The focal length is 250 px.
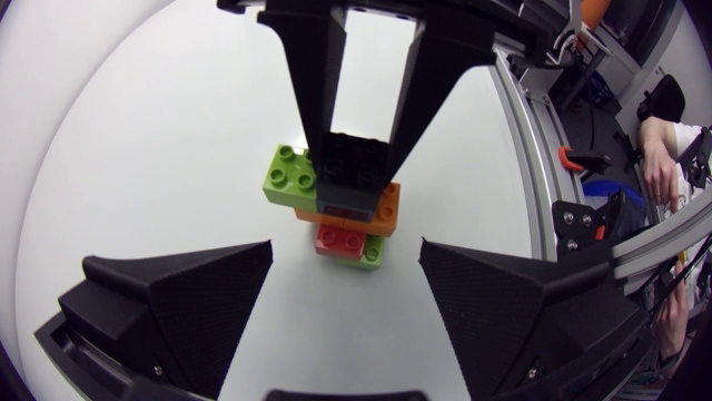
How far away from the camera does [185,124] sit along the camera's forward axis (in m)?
0.265

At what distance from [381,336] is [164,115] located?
0.362 metres

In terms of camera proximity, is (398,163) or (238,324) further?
(398,163)

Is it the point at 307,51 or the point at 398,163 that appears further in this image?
the point at 398,163

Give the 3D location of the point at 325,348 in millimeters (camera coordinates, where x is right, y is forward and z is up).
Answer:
(-15, 171, -133)

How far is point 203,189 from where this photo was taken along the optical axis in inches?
8.95

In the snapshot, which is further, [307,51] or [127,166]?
[127,166]

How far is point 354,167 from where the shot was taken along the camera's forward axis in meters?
0.119

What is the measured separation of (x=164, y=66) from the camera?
32.4cm

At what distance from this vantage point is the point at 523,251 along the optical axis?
209 mm

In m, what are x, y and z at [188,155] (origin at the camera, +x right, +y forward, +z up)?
(-0.175, 0.244, 0.029)

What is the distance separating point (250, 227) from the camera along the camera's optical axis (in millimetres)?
213

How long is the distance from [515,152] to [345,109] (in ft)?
0.723

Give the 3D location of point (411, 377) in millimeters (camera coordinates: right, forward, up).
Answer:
(56, 159, -163)

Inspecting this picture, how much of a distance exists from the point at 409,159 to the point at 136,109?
397 millimetres

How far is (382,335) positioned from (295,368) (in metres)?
0.076

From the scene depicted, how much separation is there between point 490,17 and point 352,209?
117mm

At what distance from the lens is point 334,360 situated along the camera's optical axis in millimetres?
166

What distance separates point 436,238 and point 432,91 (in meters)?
0.161

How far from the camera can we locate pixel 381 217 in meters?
0.148

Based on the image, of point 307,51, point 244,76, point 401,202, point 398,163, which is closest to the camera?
point 307,51

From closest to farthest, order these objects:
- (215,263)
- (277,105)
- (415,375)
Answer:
(215,263)
(415,375)
(277,105)

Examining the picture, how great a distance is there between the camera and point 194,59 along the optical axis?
32.7 cm
